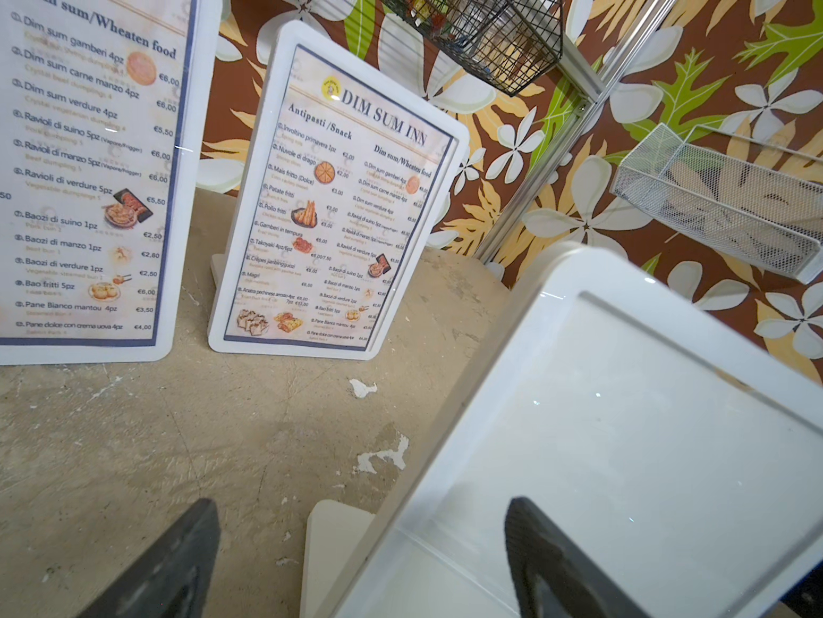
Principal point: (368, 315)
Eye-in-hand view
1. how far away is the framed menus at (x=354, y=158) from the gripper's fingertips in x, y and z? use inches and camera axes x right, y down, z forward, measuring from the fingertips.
(-0.4, -6.3, 6.7)
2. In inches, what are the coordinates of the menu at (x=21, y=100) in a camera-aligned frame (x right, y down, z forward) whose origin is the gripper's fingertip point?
(-6.4, -5.7, 2.8)
